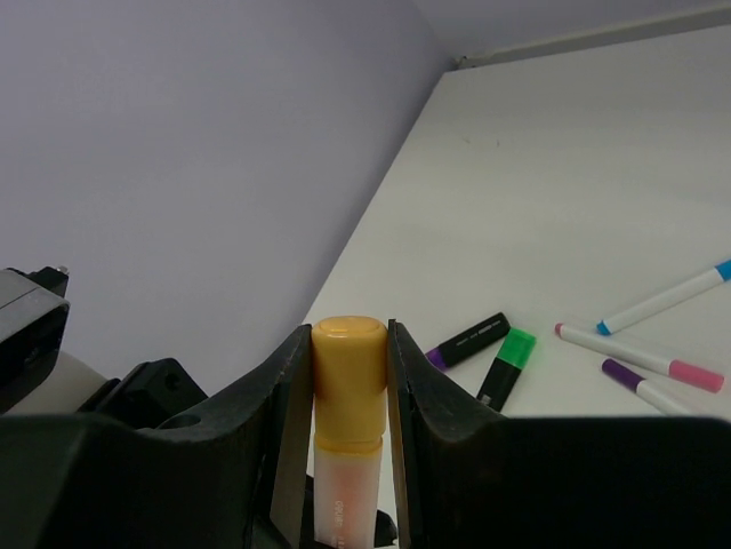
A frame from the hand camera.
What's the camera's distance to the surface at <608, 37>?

Approximately 52.3cm

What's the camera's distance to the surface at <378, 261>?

Approximately 60.3cm

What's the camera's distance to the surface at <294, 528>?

Approximately 9.6cm

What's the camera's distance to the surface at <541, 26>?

Approximately 57.7cm

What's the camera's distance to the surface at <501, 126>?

Approximately 56.4cm

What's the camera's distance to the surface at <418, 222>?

Approximately 58.5cm

